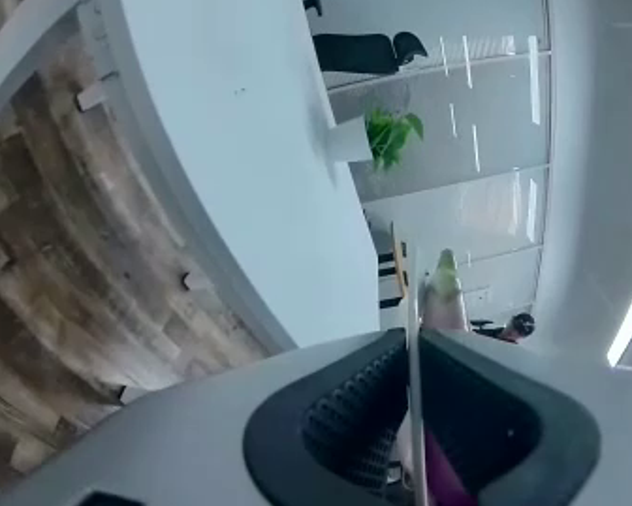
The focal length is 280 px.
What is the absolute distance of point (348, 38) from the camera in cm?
140.1

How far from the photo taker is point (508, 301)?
3.214m

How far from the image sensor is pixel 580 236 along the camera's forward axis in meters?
2.346

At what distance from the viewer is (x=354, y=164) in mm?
2392

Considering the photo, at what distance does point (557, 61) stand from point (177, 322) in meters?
2.945

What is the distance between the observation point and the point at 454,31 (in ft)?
4.846

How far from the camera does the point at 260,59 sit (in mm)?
343

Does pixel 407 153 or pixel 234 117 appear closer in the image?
pixel 234 117

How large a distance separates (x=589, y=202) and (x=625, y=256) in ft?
2.760

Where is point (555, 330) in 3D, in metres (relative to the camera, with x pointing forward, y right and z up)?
(3.505, 3.643, -1.452)

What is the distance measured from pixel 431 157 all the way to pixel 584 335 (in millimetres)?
4037

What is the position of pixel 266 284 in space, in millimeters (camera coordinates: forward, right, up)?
(310, -52, -33)

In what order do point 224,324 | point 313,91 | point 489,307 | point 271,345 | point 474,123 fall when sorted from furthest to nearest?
point 489,307 > point 474,123 > point 224,324 > point 313,91 > point 271,345

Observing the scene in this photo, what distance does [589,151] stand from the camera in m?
1.714

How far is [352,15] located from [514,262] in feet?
9.971

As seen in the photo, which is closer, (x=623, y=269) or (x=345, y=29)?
(x=345, y=29)

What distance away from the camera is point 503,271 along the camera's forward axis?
2892 mm

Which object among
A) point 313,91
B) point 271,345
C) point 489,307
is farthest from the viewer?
point 489,307

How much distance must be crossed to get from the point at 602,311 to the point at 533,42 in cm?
371.1

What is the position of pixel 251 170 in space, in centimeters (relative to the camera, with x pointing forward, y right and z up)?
(31.0, -7.3, 8.7)

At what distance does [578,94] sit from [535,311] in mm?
3044

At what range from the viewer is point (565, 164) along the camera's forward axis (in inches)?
74.04

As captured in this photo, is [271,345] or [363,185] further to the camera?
[363,185]
